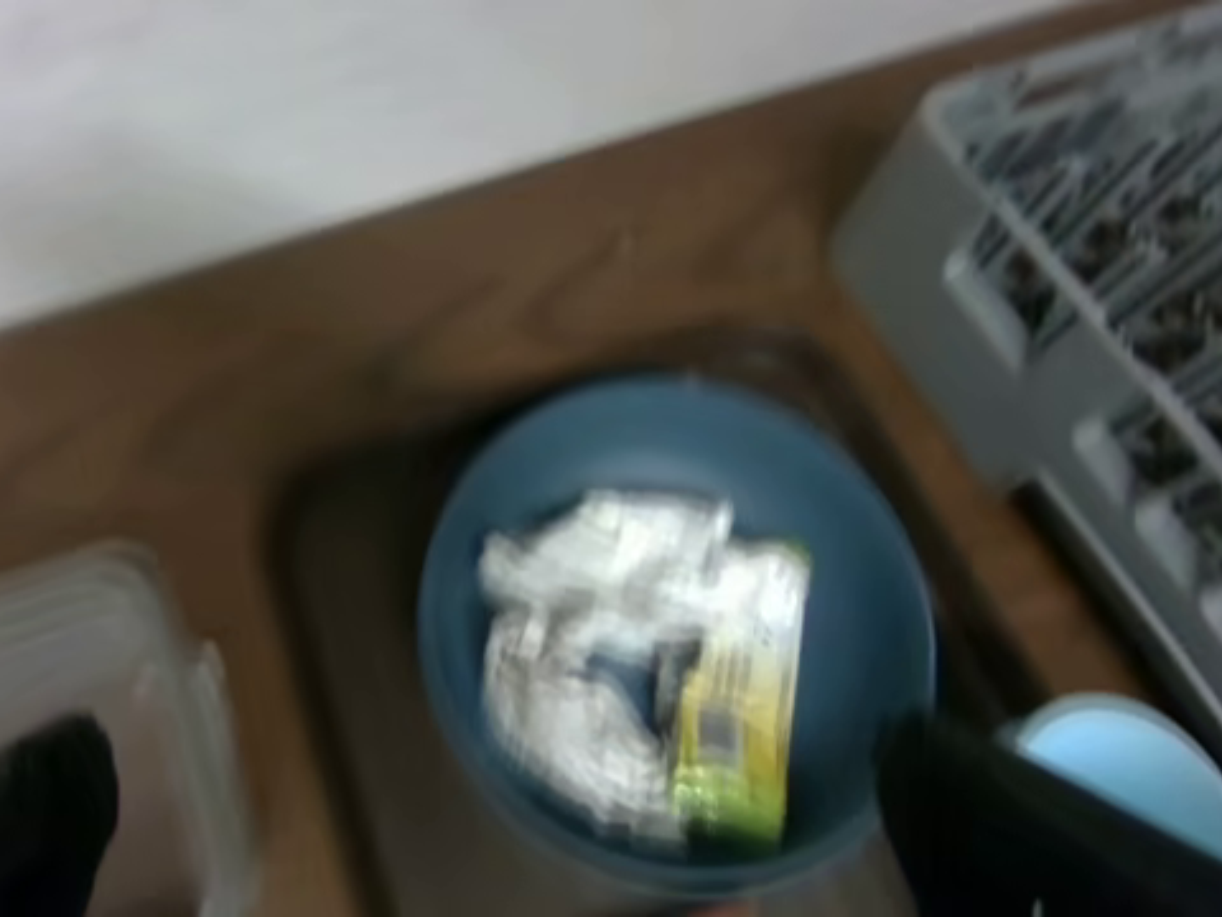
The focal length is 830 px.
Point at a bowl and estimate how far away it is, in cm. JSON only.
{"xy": [678, 434], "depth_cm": 37.3}
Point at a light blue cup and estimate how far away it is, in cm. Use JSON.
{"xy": [1098, 737], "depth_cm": 28.0}
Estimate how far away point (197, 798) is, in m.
0.33
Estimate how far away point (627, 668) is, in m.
0.34
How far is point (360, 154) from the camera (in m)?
0.42
